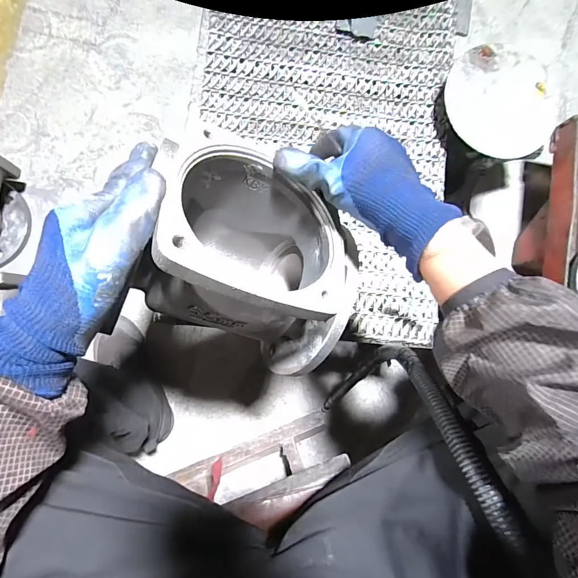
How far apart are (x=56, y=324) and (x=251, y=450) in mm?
502

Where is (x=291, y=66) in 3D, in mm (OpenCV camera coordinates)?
(4, -335, 511)

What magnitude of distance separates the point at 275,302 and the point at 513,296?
0.15m

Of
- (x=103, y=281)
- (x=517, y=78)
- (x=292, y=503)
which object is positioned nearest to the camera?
(x=103, y=281)

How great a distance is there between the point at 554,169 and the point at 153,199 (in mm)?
724

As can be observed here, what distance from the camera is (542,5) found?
77.0 cm

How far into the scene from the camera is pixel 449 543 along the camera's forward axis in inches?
10.91

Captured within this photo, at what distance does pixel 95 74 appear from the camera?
683 mm

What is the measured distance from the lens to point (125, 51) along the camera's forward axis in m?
0.70

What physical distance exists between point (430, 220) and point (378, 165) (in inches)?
2.46

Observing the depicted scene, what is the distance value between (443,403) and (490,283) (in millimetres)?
142

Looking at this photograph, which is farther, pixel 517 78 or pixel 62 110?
pixel 62 110

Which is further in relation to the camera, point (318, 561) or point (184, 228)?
point (318, 561)

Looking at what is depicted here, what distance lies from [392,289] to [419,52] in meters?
0.37

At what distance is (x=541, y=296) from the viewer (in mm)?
201

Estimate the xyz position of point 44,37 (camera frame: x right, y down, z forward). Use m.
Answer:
(-0.493, -0.506, 0.683)

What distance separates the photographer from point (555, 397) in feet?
0.63

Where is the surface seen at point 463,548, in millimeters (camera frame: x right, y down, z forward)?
(139, 207, 270)

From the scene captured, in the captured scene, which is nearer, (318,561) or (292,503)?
(318,561)

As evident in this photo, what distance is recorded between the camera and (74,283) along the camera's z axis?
0.20 metres

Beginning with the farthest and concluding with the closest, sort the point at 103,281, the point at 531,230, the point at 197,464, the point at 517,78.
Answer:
the point at 531,230
the point at 197,464
the point at 517,78
the point at 103,281

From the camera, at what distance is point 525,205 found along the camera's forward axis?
0.73 meters

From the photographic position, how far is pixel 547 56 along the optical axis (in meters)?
0.76
